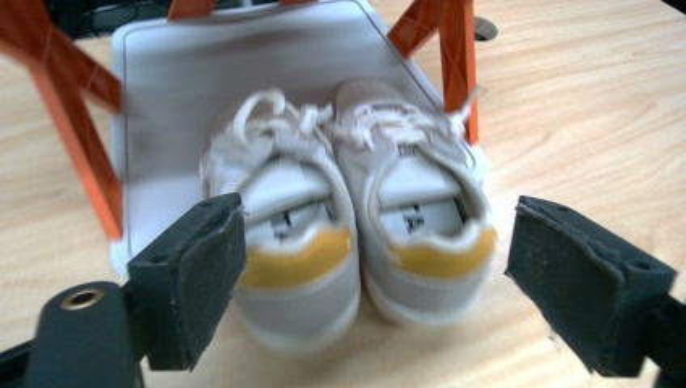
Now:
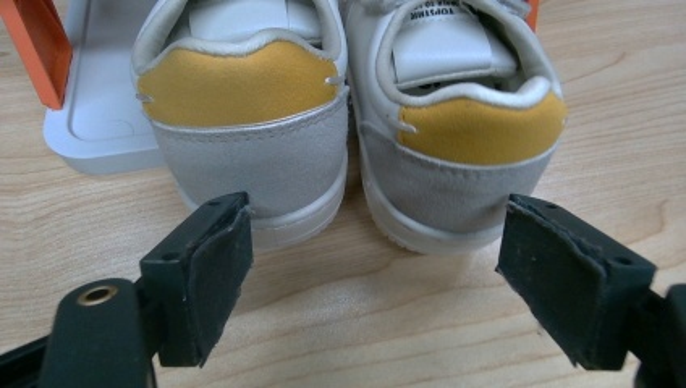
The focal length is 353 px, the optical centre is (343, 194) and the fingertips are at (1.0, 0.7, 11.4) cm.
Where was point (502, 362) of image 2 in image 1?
out of view
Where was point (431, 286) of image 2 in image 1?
[423, 350]
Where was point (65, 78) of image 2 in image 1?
[121, 212]
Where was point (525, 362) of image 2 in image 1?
out of view
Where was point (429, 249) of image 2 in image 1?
[418, 324]
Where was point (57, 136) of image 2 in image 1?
[122, 263]
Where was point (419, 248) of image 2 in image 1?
[411, 324]
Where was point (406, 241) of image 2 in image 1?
[402, 320]
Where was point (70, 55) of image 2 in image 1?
[121, 192]
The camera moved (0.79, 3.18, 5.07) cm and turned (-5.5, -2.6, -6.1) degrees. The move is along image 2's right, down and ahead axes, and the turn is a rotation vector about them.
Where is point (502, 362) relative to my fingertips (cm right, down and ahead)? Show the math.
Match in image 1: out of view, so can't triangulate
Estimated depth ≈ 12.6 cm
Right of the camera = (x − centre x) × depth ÷ focal length = (502 − 343) × 12.6 ÷ 353 = 5.7 cm
Down from the camera = (y − centre y) × depth ÷ focal length = (362 − 194) × 12.6 ÷ 353 = 6.0 cm
From the fingertips = (right, down, depth) − fingertips = (5.7, 6.0, 12.6) − (1.0, 0.7, 11.4) = (4.7, 5.3, 1.2) cm
Between the fingers? no
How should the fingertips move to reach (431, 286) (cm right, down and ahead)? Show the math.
Match in image 1: (423, 350)
Lens distortion: small
Without the rotation = (423, 350) rotated by (5.5, 2.6, 6.1) degrees = (422, 321)
Parallax in y = 321 − 286 = 35 px
Pixels from centre = 321 − 194 = 127 px
Depth = (focal length × move down − pixels from centre × move ahead) ÷ parallax = (353 × 3.18 − 127 × 5.07) ÷ 35 = (1122.54 − 643.89) ÷ 35 = 478.65 ÷ 35 = 13.7 cm
Right of the camera = (x − centre x) × depth ÷ focal length = (431 − 343) × 13.7 ÷ 353 = 3.4 cm
Down from the camera = (y − centre y) × depth ÷ focal length = (286 − 194) × 13.7 ÷ 353 = 3.6 cm
From the fingertips = (right, down, depth) − fingertips = (3.4, 3.6, 13.7) − (1.0, 0.7, 11.4) = (2.4, 2.9, 2.3) cm
Between the fingers? no
